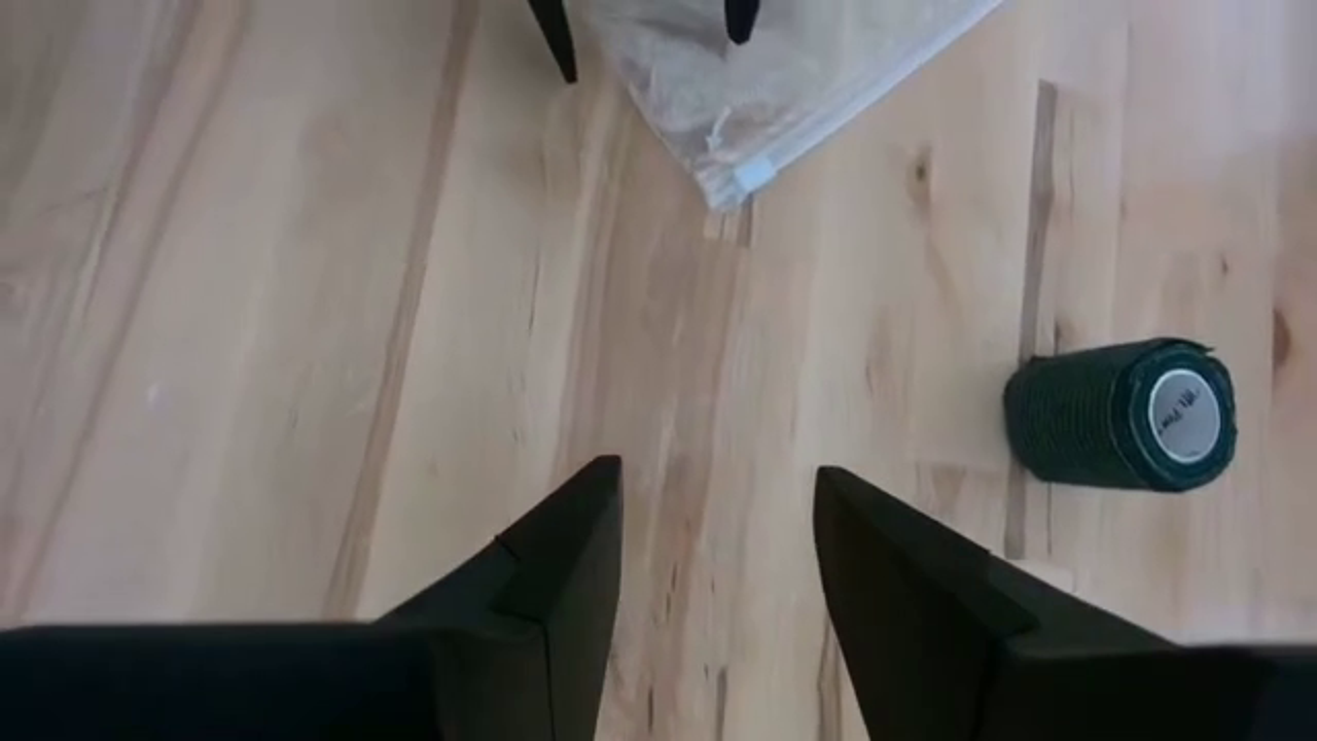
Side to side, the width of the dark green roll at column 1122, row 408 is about 1.8 inches.
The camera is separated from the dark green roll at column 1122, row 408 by 8.2 inches.
